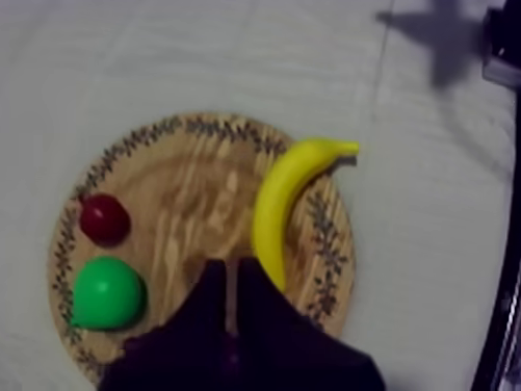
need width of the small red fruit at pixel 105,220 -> 0.059 m wide.
